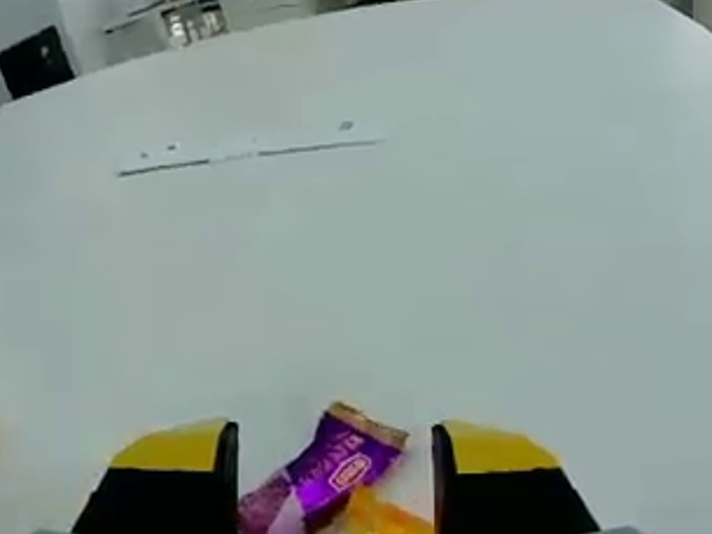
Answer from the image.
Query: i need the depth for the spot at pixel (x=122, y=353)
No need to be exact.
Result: 275 millimeters
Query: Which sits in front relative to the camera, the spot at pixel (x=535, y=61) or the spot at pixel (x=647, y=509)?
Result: the spot at pixel (x=647, y=509)
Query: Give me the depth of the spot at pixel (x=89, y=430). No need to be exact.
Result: 232 millimeters
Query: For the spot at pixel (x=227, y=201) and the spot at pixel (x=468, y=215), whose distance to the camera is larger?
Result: the spot at pixel (x=227, y=201)
